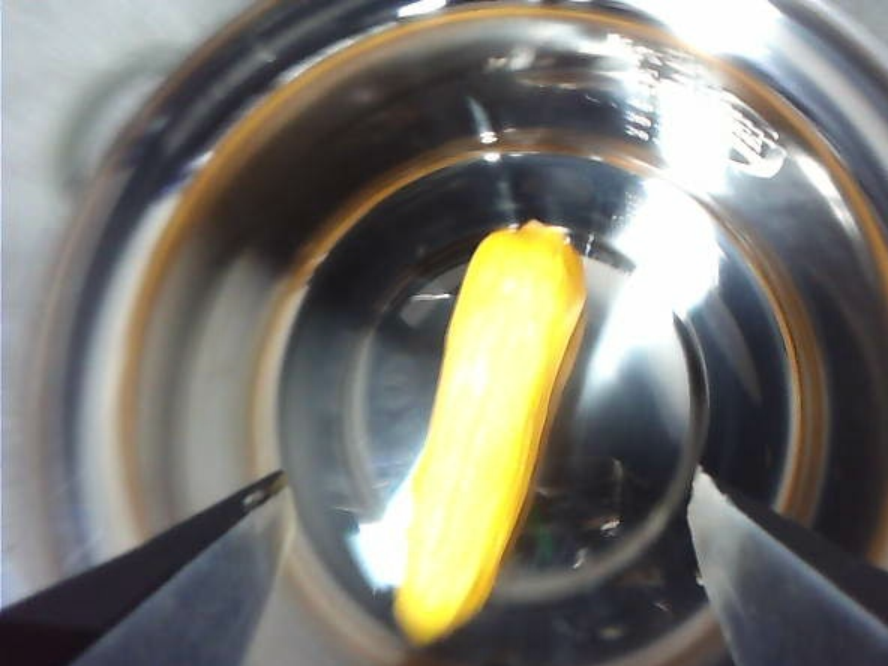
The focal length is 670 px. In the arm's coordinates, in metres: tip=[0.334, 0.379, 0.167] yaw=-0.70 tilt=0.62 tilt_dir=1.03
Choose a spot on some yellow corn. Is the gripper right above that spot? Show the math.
Yellow corn: at (488, 428)
Where the gripper would land: (514, 499)
Error right in the picture ≈ -0.007 m
Error up in the picture ≈ 0.020 m
Picture right, in the arm's axes = (cos(yaw), sin(yaw)) = (cos(-0.70), sin(-0.70)) = (0.765, -0.644)
Picture up, in the arm's axes = (-sin(yaw), cos(yaw)) = (0.644, 0.765)
Move = error right × picture right + error up × picture up = -0.007 × (0.765, -0.644) + 0.020 × (0.644, 0.765) = (0.008, 0.020) m
Target = tip + move = (0.334, 0.379) + (0.008, 0.020) = (0.342, 0.399) m
Length of the move = √(0.008² + 0.020²) = 0.022 m
Lined up (within 0.02 m)? 0.022 ≥ 0.02, so no
